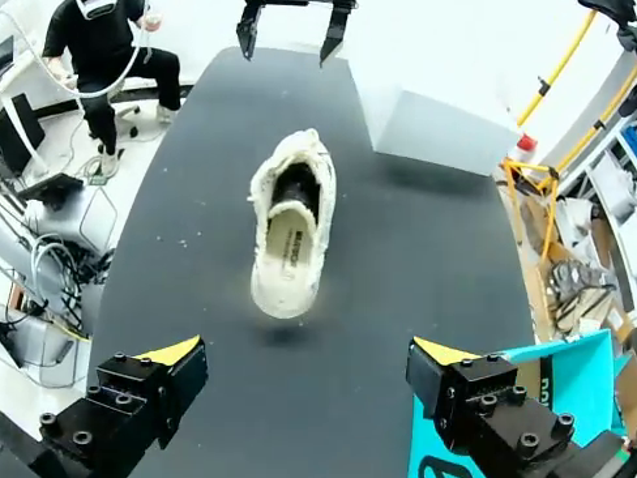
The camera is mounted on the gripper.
distance camera to the spot at pixel (135, 372) - 6.0cm
the spot at pixel (183, 148) depth from viewpoint - 40.8cm
Euclidean distance the spot at pixel (256, 179) to the spot at pixel (135, 372) - 23.5cm
measured depth of the spot at pixel (486, 311) - 36.4cm
the spot at pixel (517, 193) camera distance - 168.6cm
the spot at pixel (256, 179) depth - 27.3cm
the spot at pixel (269, 64) z distance from camera - 58.9cm
viewer distance to the spot at pixel (449, 331) - 33.8cm
